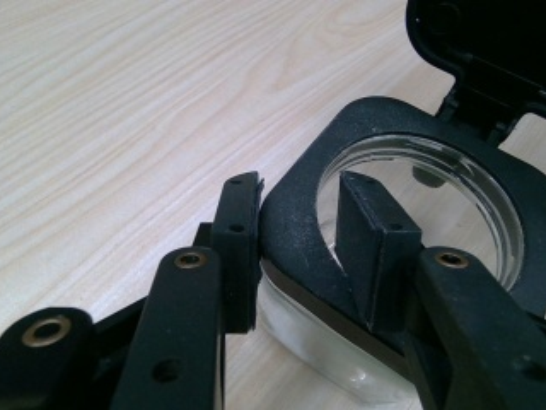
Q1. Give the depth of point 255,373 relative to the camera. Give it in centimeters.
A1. roughly 15 centimeters

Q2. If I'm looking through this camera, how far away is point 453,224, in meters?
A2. roughly 0.20 meters

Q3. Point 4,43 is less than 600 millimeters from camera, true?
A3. yes

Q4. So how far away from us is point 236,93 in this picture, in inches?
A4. roughly 9 inches

